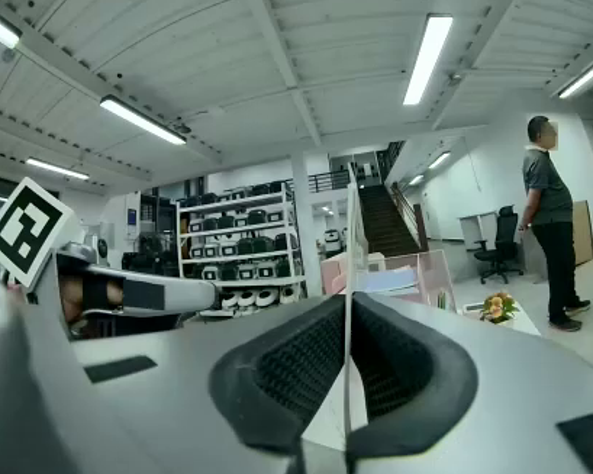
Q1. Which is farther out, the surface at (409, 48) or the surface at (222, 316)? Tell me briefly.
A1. The more distant is the surface at (222, 316).

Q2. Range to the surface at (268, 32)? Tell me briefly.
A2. It's roughly 127 centimetres from the lens.

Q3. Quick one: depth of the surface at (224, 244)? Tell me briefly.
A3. I'd say 376 centimetres.

